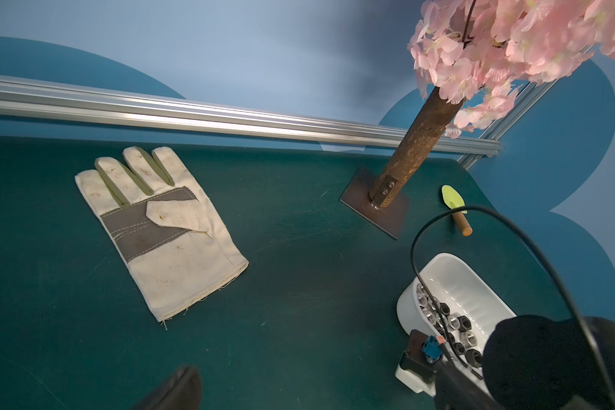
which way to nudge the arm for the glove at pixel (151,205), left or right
Left
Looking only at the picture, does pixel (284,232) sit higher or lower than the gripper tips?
Higher
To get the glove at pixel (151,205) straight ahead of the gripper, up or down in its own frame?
Down
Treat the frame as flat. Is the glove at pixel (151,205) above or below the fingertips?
Above
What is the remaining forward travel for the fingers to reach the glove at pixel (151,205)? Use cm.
Approx. 24.8 centimeters
